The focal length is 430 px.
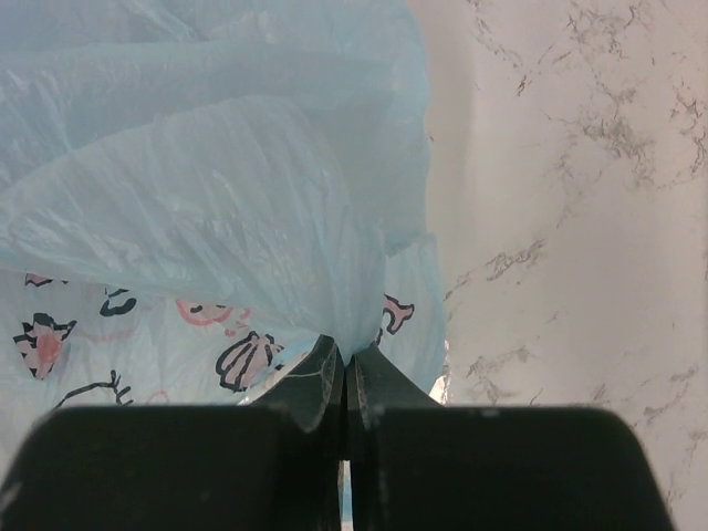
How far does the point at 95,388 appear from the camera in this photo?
22.6 centimetres

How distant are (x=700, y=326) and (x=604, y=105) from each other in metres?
0.14

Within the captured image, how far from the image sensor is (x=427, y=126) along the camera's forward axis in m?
0.27

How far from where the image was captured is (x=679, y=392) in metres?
0.24

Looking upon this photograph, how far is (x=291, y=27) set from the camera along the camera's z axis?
9.77 inches

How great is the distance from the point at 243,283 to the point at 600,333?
0.20m

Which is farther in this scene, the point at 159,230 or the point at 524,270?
the point at 524,270

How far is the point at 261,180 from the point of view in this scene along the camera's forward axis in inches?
8.87

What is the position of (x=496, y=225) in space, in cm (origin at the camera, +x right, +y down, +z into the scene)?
(8.6, -2.5, 25.8)

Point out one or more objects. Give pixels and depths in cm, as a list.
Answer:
- thin translucent light-blue plastic bag [222, 166]: 23.0 cm

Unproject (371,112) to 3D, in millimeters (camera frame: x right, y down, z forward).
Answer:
(11, -87, 244)

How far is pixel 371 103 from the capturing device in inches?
9.59

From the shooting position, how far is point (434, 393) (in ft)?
0.83

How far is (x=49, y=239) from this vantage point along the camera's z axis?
0.726 ft

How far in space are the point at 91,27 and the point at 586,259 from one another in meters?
0.32

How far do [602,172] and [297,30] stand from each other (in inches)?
7.81

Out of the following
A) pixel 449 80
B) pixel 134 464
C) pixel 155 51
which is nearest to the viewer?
pixel 134 464

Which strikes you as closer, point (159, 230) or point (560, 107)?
point (159, 230)
